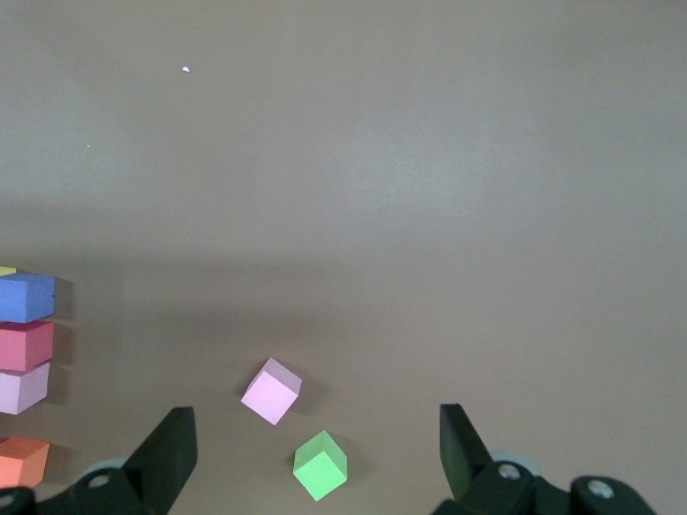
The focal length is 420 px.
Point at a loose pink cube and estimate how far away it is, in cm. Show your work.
Position in the image: (271, 392)
Edges: (256, 414), (288, 370)
Apparent size = √((288 - 256)² + (414 - 370)²) = 54 px
Physical size ≈ 7.7 cm
Depth = focal length · physical size / apparent size = 420 · 7.7 / 54 = 59.9 cm
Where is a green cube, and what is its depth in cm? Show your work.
Position in the image: (320, 465)
Edges: (304, 444), (336, 487)
Apparent size = √((336 - 304)² + (487 - 444)²) = 54 px
Physical size ≈ 8.0 cm
Depth = focal length · physical size / apparent size = 420 · 8.0 / 54 = 62.2 cm
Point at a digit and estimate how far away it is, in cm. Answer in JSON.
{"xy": [27, 355], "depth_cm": 60.0}
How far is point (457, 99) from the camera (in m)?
0.611
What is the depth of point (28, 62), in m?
0.607
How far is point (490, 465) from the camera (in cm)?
10.4
